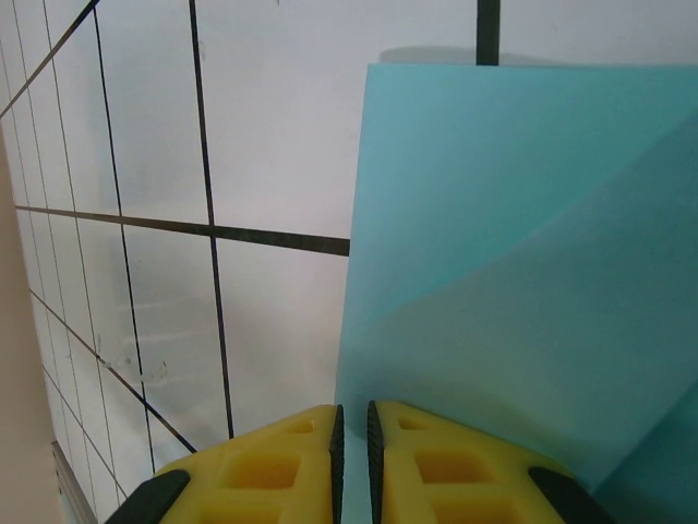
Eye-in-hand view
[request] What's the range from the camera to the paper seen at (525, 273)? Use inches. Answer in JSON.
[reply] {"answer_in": 2.7}
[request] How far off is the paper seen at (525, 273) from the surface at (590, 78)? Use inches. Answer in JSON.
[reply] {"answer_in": 1.1}
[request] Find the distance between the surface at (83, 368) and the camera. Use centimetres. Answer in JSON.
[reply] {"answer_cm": 35.0}
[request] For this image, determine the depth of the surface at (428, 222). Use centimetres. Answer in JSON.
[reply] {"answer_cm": 7.9}
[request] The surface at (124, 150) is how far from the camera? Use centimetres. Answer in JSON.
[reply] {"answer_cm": 19.7}
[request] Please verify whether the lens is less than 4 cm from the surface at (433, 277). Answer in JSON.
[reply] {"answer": false}
